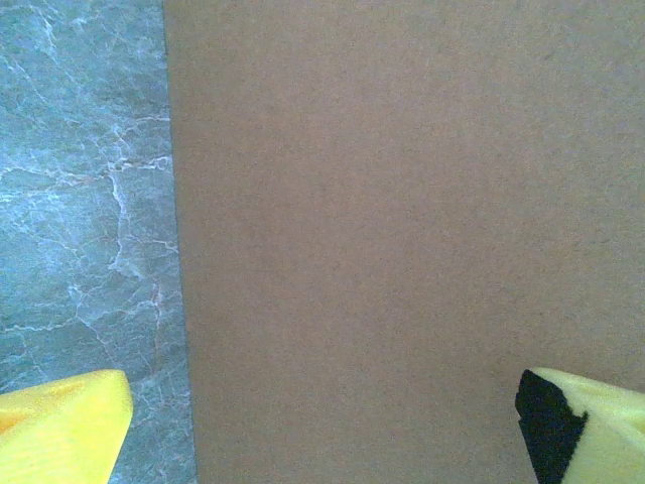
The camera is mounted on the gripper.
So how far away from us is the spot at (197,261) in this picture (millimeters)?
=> Looking through the camera, the spot at (197,261) is about 179 millimeters away.
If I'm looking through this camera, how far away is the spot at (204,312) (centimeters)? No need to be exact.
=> From the viewpoint of this photo, the spot at (204,312) is 18 centimeters away.
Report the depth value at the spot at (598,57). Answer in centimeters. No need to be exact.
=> Seen from the camera, the spot at (598,57) lies at a depth of 9 centimeters.
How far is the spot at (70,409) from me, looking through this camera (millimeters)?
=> Along the camera's viewing axis, the spot at (70,409) is 75 millimeters out.
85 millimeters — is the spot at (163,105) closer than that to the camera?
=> No.
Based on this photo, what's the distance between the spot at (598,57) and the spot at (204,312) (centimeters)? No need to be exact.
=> The spot at (204,312) lies at a distance from the spot at (598,57) of about 16 centimeters.
